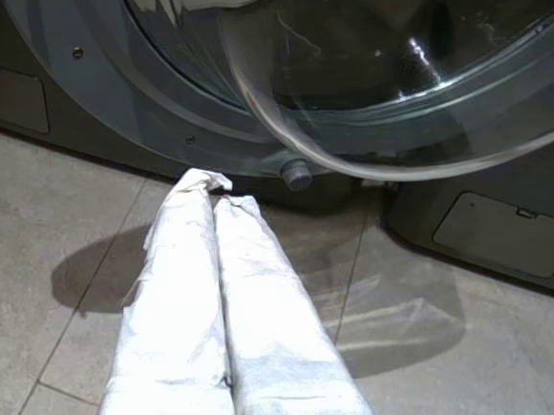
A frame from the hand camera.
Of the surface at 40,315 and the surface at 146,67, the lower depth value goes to the surface at 146,67.
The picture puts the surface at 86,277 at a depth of 820 millimeters.
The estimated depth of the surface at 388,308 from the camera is 883 millimeters.
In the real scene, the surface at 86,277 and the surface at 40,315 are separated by 83 millimeters, point to point.
